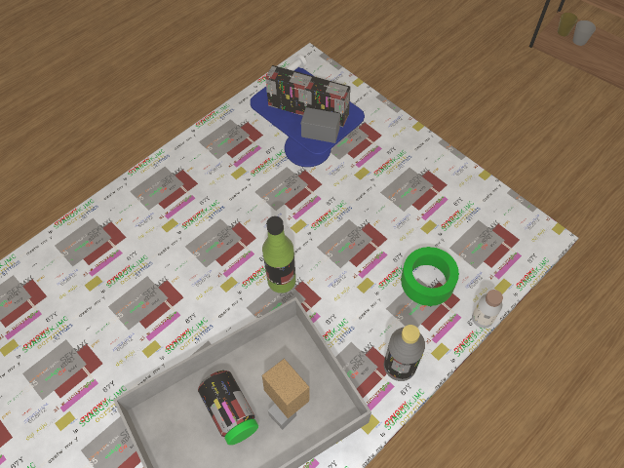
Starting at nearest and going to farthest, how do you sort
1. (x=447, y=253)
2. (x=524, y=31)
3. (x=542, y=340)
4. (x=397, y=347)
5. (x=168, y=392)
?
(x=397, y=347)
(x=168, y=392)
(x=447, y=253)
(x=542, y=340)
(x=524, y=31)

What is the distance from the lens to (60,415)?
1191mm

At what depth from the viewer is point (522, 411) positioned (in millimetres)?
1997

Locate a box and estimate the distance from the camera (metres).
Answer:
(286, 388), 1.099 metres

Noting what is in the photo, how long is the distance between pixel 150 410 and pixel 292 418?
0.267 meters

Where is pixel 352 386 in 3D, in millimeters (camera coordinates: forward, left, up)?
(1136, -73, -274)

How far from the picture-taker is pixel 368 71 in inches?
107.58

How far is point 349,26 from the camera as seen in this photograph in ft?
9.422

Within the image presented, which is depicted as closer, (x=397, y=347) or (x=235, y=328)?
(x=397, y=347)

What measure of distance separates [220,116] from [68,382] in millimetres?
707

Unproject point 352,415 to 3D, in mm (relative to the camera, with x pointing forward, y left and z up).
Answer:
(1181, -75, -339)

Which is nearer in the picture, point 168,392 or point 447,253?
point 168,392

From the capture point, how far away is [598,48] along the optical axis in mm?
2772

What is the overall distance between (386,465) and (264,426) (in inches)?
34.71

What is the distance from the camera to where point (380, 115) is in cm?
154.7

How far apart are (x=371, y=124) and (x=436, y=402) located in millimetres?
968

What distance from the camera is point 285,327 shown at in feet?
4.170

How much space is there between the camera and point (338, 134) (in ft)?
4.389
